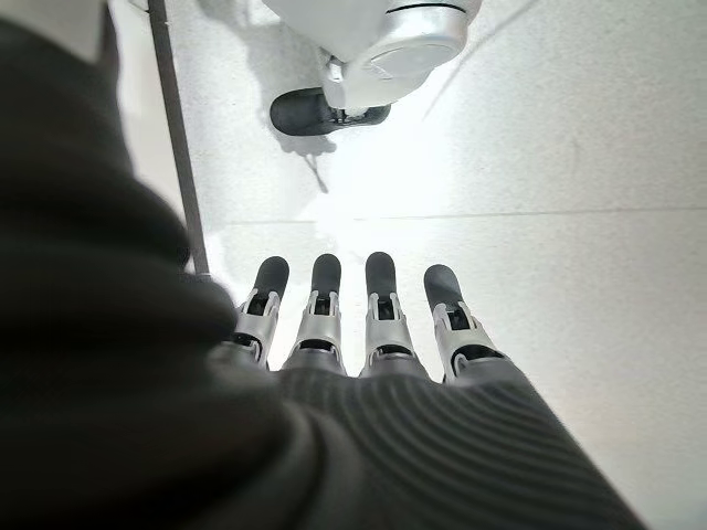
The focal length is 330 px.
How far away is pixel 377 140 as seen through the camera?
0.513 meters

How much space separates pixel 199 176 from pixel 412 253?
0.379 metres

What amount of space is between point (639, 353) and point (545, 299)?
211 mm

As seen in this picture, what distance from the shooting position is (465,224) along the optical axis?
544 millimetres

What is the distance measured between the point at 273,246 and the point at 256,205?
75 mm

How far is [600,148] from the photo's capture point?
490 millimetres

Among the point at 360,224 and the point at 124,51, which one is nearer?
the point at 124,51

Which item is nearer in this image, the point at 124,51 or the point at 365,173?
the point at 124,51

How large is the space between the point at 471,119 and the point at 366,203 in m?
0.197

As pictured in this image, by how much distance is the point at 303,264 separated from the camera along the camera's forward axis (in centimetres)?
58.3

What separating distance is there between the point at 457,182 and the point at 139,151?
45.3cm

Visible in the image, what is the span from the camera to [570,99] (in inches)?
18.66

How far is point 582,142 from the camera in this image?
490 mm

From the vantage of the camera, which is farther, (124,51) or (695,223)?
(695,223)

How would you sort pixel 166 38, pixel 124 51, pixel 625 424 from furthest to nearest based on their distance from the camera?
pixel 625 424 → pixel 166 38 → pixel 124 51

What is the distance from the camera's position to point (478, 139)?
0.503 m

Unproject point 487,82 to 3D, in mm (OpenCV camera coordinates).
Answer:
(236, -270, 477)

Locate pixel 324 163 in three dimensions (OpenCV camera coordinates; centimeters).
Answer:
(-0.2, -16.7, 52.8)

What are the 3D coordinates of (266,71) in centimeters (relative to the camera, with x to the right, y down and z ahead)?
(-8.7, -29.3, 49.0)

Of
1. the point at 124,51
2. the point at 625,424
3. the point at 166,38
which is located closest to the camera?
the point at 124,51

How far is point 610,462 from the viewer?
0.667 m

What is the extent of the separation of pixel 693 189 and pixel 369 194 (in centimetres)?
49.9

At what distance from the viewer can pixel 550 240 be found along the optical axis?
54.0 cm
